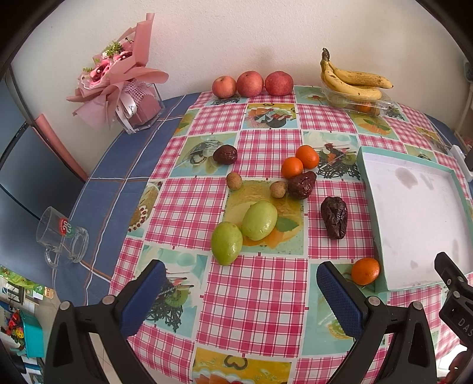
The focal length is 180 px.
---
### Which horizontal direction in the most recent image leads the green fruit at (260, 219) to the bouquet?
Left

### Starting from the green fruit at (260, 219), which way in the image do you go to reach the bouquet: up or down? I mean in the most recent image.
Up

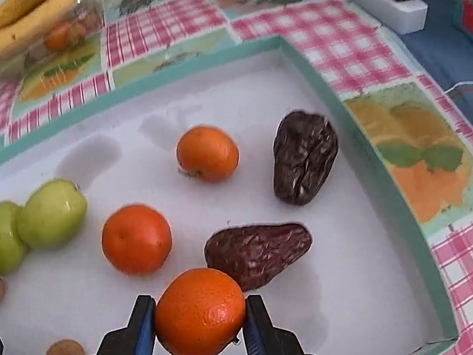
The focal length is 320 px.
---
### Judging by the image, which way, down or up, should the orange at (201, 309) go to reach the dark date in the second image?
Up

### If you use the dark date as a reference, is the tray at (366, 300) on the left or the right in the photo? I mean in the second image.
Right

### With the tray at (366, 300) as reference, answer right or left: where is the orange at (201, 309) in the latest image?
Left

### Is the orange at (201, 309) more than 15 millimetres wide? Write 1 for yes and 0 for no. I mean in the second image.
1

